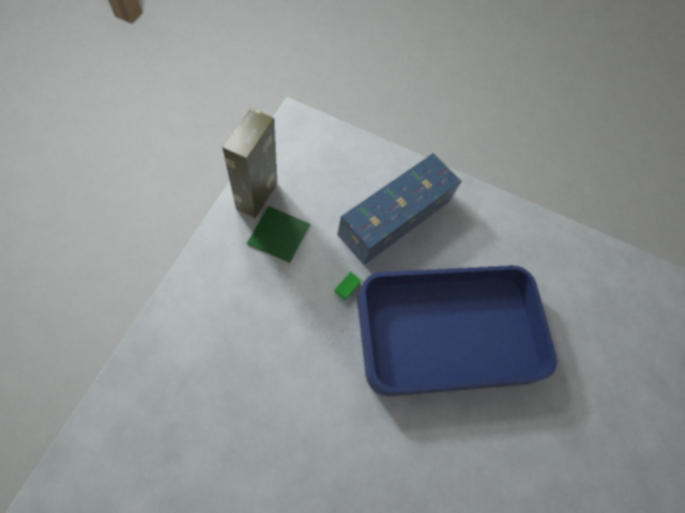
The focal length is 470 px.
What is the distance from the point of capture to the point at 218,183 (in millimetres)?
1532

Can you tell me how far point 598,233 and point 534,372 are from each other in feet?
1.019

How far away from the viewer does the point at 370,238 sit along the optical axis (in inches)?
29.25

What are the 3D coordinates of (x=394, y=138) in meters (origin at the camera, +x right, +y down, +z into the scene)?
(0.186, -0.423, 1.676)

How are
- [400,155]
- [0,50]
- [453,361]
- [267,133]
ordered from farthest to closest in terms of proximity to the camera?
1. [0,50]
2. [400,155]
3. [453,361]
4. [267,133]

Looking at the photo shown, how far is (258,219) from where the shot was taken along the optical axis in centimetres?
81.6

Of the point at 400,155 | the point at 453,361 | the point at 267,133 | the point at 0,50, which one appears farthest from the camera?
the point at 0,50

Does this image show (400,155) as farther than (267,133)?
Yes

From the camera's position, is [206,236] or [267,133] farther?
[206,236]

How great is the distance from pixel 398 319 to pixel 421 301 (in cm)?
5.0

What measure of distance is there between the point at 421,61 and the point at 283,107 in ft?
3.676

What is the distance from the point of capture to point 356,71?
1787 millimetres

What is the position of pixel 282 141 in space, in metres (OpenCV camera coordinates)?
(-0.114, -0.218, 0.886)

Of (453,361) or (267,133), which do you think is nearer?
(267,133)

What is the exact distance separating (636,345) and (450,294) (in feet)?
1.071

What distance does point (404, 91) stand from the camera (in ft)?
5.807

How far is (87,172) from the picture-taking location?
4.918ft

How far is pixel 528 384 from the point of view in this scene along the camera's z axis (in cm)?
74.2

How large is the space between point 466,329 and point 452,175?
10.35 inches

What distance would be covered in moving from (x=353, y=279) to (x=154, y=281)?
2.734ft

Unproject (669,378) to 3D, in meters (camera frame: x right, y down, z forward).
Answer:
(0.540, 0.202, 0.774)

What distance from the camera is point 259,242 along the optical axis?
2.602 ft

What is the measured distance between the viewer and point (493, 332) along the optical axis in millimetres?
772
